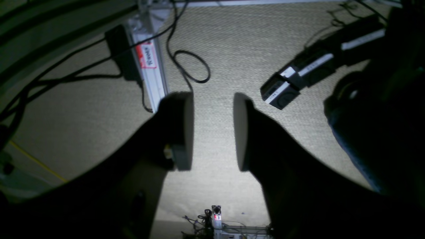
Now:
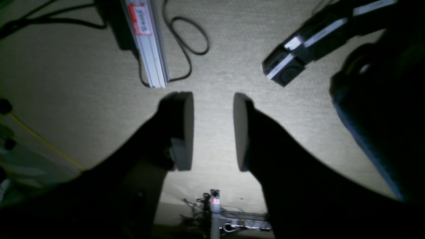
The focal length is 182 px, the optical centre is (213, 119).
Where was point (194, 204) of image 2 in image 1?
[196, 221]
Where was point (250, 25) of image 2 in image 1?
[248, 56]
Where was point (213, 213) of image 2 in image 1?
[215, 229]
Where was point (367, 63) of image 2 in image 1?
[356, 89]
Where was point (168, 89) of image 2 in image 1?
hidden
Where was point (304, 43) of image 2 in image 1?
[299, 72]
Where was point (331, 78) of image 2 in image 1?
[324, 101]
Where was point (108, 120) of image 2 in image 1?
[110, 143]
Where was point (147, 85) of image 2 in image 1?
[150, 111]
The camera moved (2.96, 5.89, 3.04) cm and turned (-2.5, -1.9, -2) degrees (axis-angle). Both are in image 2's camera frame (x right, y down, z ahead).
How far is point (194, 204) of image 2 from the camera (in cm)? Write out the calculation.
In image 1: (196, 221)
Lens distortion: small
With the camera's turn undone = (196, 221) rotated by (2.5, 1.9, 2) degrees = (199, 210)
Shift in y = 210 - 204 = 6 px, too small to triangulate
Depth: about 130.0 cm
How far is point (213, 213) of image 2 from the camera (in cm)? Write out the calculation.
In image 1: (215, 229)
Lens distortion: small
With the camera's turn undone = (215, 229) rotated by (2.5, 1.9, 2) degrees = (217, 219)
Shift in y = 219 - 213 = 6 px, too small to triangulate
Depth: about 129.5 cm
